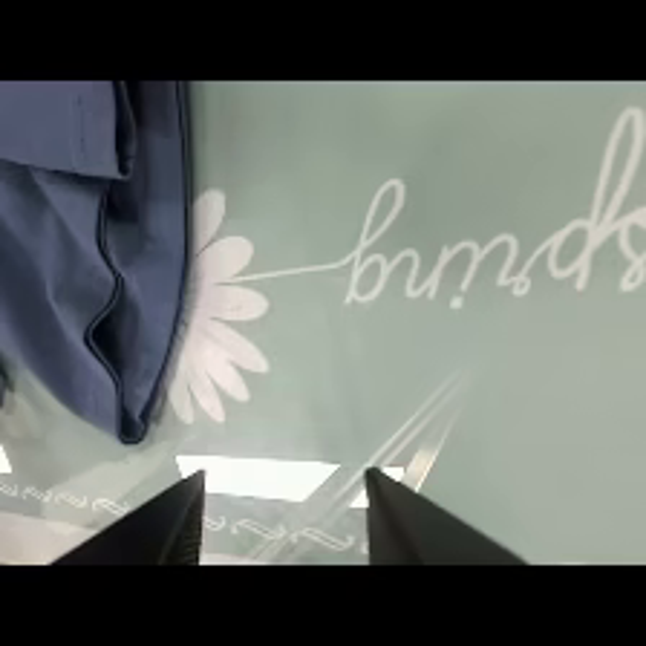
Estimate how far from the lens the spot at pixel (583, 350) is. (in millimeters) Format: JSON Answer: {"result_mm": 196}
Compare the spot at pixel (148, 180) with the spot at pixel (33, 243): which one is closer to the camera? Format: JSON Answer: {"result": "spot at pixel (148, 180)"}
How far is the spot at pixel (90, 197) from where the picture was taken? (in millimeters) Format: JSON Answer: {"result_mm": 262}
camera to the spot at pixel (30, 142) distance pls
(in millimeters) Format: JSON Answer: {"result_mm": 258}
